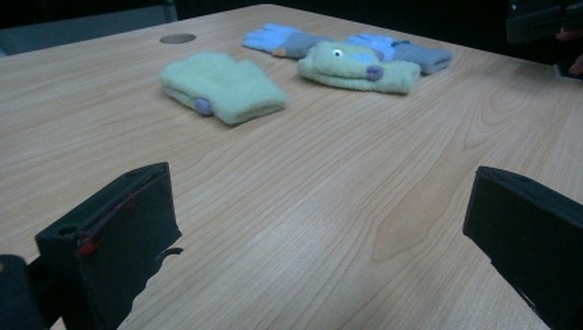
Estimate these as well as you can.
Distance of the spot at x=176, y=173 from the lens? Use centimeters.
Close to 19.3 cm.

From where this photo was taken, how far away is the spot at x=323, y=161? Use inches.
I'd estimate 8.0 in.

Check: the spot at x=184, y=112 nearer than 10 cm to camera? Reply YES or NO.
NO.

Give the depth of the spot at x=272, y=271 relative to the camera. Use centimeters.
I'd estimate 13.9 cm.

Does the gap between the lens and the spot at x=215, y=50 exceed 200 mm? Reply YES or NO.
YES.

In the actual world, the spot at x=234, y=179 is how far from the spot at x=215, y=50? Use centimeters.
It comes to 25.5 cm.

